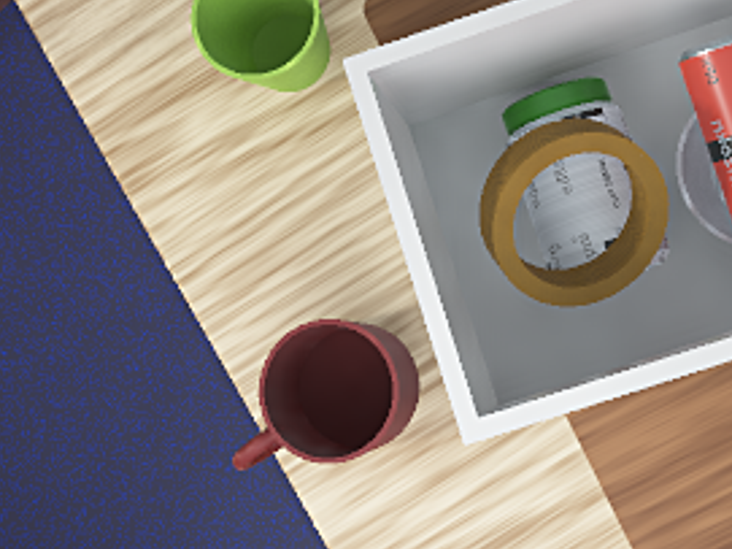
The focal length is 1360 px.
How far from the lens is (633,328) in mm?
815

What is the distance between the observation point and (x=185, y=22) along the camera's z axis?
34.41 inches

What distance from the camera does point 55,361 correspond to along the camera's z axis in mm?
1801

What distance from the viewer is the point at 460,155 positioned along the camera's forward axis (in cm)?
83.8

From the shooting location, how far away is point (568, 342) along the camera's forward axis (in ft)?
2.693

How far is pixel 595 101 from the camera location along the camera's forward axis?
2.526 ft

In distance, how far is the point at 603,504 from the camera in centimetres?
81.6

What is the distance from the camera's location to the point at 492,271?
2.724 feet
